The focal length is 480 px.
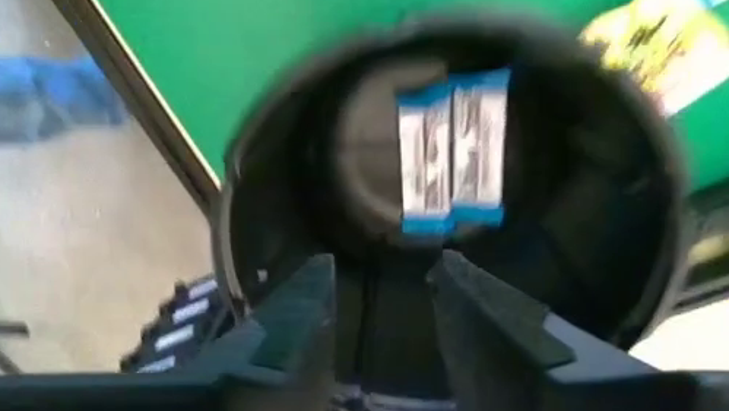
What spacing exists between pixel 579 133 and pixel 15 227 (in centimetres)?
165.2

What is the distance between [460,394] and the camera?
0.088 m

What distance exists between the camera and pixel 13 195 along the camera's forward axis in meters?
1.343

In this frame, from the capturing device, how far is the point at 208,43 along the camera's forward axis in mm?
275

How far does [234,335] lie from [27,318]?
6.187ft

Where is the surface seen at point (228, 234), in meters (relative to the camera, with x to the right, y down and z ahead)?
(-0.052, 0.011, 0.179)

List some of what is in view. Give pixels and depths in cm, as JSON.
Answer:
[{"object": "black bucket", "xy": [557, 206], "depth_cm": 27.1}]

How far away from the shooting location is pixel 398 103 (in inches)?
10.83

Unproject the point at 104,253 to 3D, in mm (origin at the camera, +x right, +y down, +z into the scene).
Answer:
(-798, 148, 1416)

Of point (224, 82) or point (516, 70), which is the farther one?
point (224, 82)

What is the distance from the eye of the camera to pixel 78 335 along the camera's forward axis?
1548mm

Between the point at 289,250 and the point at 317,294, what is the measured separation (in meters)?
0.169

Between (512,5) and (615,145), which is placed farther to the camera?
(512,5)

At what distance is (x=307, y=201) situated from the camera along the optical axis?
11.21 inches

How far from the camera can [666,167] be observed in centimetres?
16.0

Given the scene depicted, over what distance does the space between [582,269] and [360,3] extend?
18.2 centimetres

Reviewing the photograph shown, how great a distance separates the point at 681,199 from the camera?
0.162 m

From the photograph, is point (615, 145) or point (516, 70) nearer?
point (615, 145)
